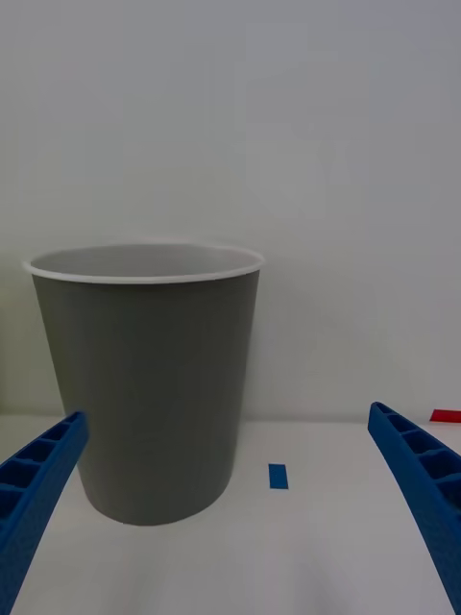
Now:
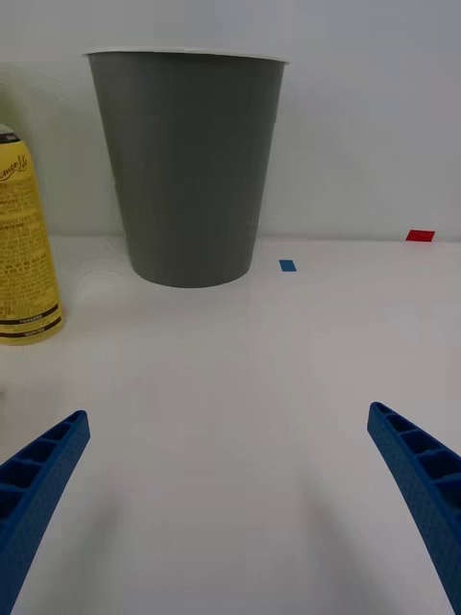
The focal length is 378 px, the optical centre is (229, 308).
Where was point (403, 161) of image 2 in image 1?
[416, 337]
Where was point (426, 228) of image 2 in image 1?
[453, 407]
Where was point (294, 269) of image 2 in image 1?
[285, 484]
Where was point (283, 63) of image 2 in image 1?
[258, 271]
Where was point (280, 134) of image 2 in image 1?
[270, 311]
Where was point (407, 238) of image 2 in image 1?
[431, 419]
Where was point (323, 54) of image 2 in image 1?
[313, 233]
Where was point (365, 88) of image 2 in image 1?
[363, 265]
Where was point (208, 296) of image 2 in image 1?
[165, 544]
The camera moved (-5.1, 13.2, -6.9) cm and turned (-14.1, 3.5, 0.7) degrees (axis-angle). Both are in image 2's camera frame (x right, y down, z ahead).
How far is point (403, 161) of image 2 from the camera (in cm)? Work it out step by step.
Same point in image 1: (416, 337)
Lens distortion: small
Without the rotation = (416, 337) rotated by (14.1, -3.5, -0.7) degrees = (390, 242)
Parallax in y = 242 - 161 = 81 px
Pixels from centre = 242 - 308 = -66 px
Depth = (focal length × move down - pixels from centre × move ahead) / parallax = (378 × 13.2 - (-66) × (-6.9)) / 81 = (4989.6 - 455.4) / 81 = 4534.2 / 81 = 56.0 cm
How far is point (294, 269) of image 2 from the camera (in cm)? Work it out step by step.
Same point in image 1: (285, 484)
Lens distortion: small
Without the rotation = (285, 484) rotated by (14.1, -3.5, -0.7) degrees = (260, 379)
Parallax in y = 379 - 269 = 110 px
Pixels from centre = 379 - 308 = 71 px
Depth = (focal length × move down - pixels from centre × move ahead) / parallax = (378 × 13.2 - 71 × (-6.9)) / 110 = (4989.6 - (-489.9)) / 110 = 5479.5 / 110 = 49.8 cm
